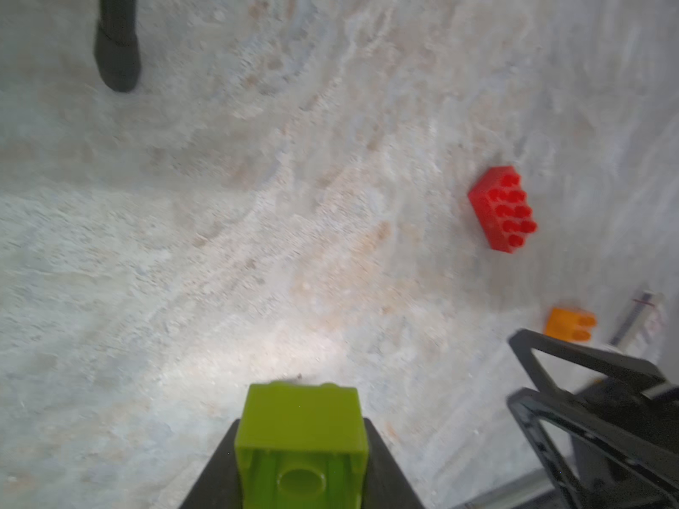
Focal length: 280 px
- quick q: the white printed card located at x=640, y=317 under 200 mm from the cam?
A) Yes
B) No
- B
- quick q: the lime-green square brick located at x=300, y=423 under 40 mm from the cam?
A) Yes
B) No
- B
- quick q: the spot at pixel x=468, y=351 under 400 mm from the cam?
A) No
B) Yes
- B
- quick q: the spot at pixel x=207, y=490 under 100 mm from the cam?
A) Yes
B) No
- A
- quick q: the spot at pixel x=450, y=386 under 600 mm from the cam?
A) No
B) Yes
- B
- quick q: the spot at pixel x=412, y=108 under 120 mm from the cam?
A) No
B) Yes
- A
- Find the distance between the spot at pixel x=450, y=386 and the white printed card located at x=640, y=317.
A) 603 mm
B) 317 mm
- B
